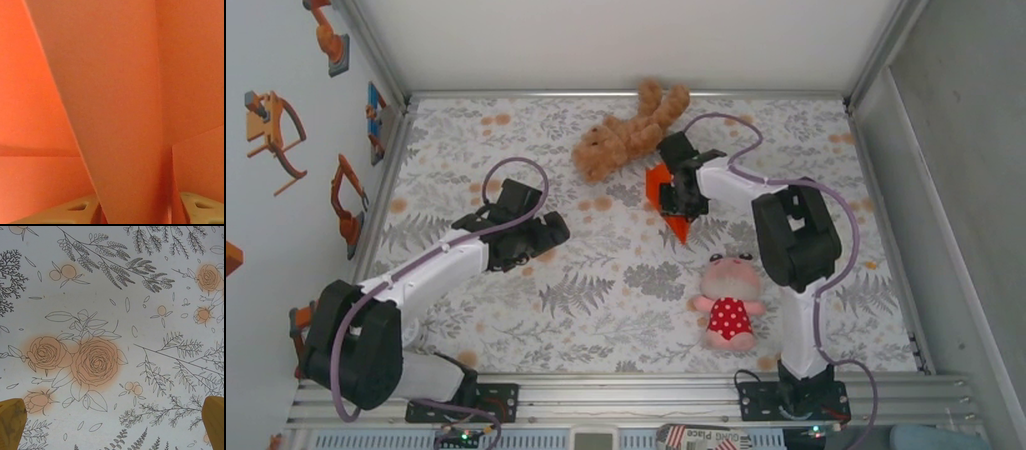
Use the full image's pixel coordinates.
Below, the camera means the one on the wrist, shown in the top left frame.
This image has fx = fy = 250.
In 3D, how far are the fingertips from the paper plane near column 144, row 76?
The fingertips are 4.9 centimeters from the paper plane near column 144, row 76.
